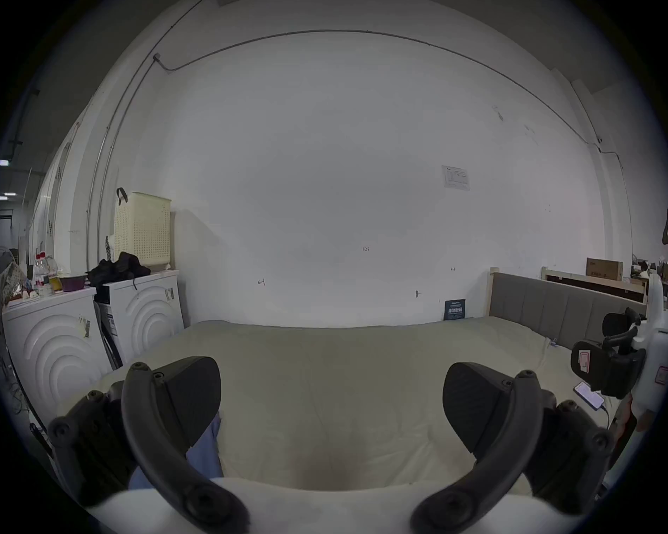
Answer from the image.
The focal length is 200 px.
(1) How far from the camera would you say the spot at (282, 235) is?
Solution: The spot at (282, 235) sits about 116.7 centimetres away.
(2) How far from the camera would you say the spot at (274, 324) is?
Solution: The spot at (274, 324) sits about 120.8 centimetres away.
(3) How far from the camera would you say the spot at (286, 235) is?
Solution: The spot at (286, 235) sits about 116.7 centimetres away.
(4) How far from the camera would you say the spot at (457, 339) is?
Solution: The spot at (457, 339) sits about 86.2 centimetres away.
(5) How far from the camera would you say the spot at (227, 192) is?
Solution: The spot at (227, 192) sits about 113.9 centimetres away.
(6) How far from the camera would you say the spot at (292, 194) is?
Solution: The spot at (292, 194) sits about 114.6 centimetres away.
